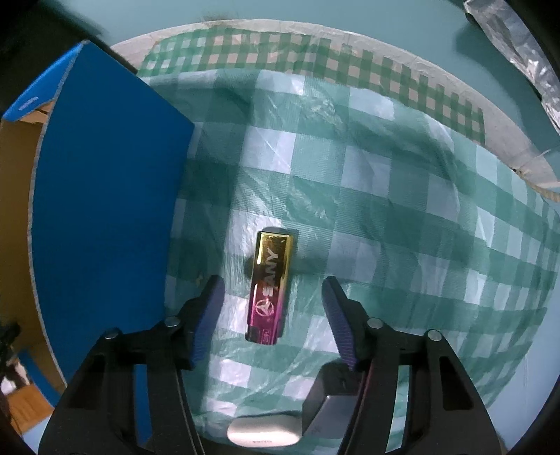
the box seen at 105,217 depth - 8 centimetres
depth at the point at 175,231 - 15 centimetres
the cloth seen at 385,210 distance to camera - 13 centimetres
